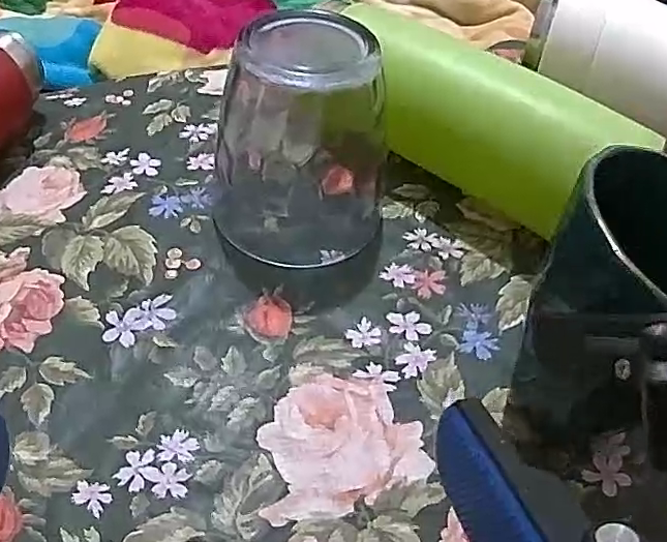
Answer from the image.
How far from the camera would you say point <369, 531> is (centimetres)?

18.8

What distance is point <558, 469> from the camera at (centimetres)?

20.7

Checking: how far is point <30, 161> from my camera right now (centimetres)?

28.4

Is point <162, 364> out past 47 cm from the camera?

No.

